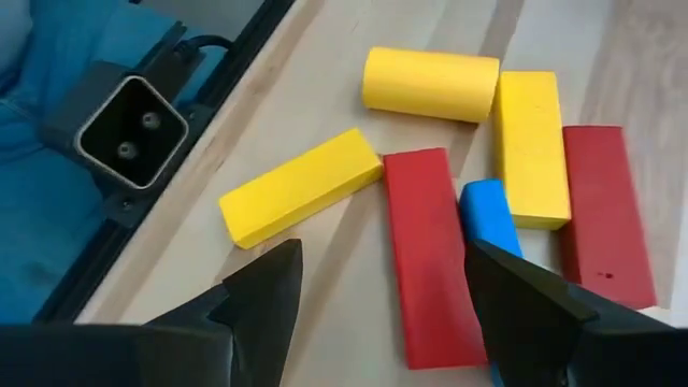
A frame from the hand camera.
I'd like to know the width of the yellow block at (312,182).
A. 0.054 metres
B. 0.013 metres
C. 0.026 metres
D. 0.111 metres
C
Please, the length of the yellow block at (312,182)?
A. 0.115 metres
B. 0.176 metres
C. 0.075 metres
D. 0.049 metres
C
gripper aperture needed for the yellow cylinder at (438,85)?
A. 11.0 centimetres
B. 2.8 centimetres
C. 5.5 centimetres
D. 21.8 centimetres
B
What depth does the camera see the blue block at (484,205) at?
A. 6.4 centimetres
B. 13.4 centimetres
B
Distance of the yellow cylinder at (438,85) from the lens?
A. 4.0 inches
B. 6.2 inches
B
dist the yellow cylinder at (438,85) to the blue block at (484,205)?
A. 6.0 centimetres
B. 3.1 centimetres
A
